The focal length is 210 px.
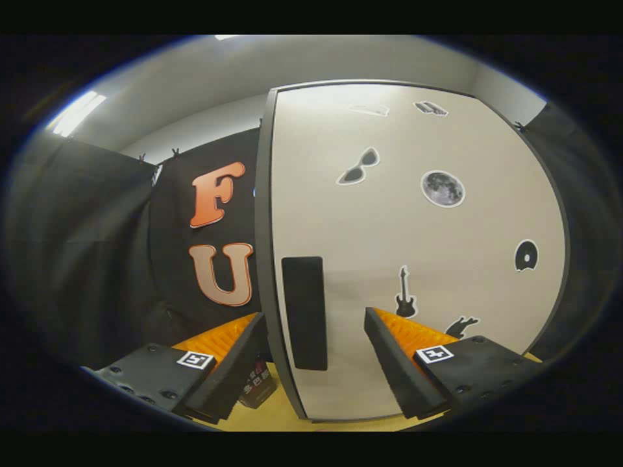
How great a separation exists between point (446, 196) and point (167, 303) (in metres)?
1.13

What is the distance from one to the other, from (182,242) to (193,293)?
274 mm

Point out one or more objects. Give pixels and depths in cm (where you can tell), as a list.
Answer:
- yellow table (274,416)
- guitar (403,303): 16.4 cm
- moon (442,188): 17.0 cm
- small dark box (256,383)

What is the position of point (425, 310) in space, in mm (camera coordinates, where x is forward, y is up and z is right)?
(159, -78, 102)

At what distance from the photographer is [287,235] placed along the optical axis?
0.19 metres

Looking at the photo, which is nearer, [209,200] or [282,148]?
[282,148]

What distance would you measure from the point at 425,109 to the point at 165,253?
1.12 metres

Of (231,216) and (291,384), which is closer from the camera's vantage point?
(291,384)

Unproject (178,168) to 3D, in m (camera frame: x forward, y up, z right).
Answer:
(0.983, 0.432, -0.748)

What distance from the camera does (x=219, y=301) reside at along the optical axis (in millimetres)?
782

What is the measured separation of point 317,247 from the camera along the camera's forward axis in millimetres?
186

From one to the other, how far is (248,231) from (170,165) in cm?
79.2

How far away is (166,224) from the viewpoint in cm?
89.7

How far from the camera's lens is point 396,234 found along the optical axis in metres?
0.17

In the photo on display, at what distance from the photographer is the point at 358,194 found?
18.6 centimetres

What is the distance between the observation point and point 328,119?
211 mm

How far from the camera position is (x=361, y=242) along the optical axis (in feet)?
0.59
